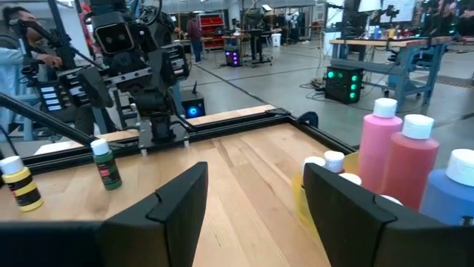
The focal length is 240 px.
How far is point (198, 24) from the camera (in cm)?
518.0
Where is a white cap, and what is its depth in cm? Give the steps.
Pixel: (418, 122)
Edges: (415, 139), (420, 115)
Size in the image = √((420 − 415)² + (139 − 115)²) = 25 px
Real size ≈ 3.0 cm
Depth = focal length × real size / size in the image = 240 × 3.0 / 25 = 28.8 cm
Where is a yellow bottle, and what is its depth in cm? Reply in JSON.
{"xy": [17, 176], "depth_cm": 40.9}
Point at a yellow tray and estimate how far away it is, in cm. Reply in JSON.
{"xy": [351, 159], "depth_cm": 40.5}
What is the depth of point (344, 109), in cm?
318.4
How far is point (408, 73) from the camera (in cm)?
291.1
